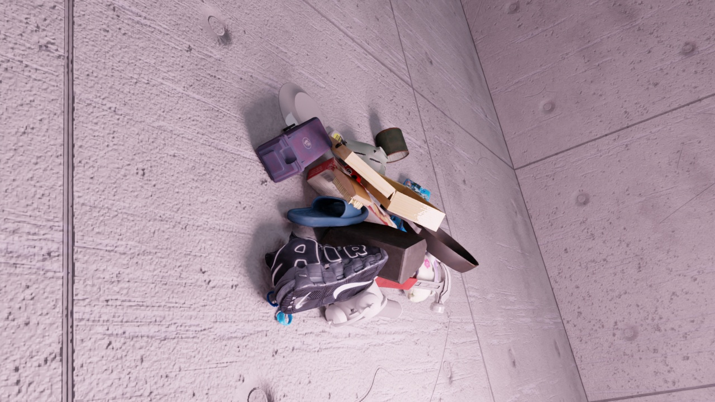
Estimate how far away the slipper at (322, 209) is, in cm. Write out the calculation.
Edge pixels: (286, 212), (369, 212)
True span across the line of sight ~ 17.4 cm
Span in the image = 369 - 286 = 83 px
Focal length ~ 510 px
Depth = focal length * true span / span in the image = 510 * 17.4 / 83 = 106.9 cm
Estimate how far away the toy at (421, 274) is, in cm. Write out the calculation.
Edge pixels: (437, 259), (411, 301)
True span across the line of sight ~ 13.3 cm
Span in the image = sqrt((437 - 411)**2 + (301 - 259)**2) = 49 px
Depth = focal length * true span / span in the image = 510 * 13.3 / 49 = 138.4 cm
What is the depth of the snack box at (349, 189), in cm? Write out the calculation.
Edge pixels: (326, 159), (395, 228)
True span across the line of sight ~ 22.9 cm
Span in the image = sqrt((395 - 326)**2 + (228 - 159)**2) = 98 px
Depth = focal length * true span / span in the image = 510 * 22.9 / 98 = 119.2 cm
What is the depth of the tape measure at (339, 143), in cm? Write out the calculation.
Edge pixels: (329, 127), (335, 156)
True span across the line of sight ~ 7.4 cm
Span in the image = sqrt((335 - 329)**2 + (156 - 127)**2) = 30 px
Depth = focal length * true span / span in the image = 510 * 7.4 / 30 = 125.8 cm
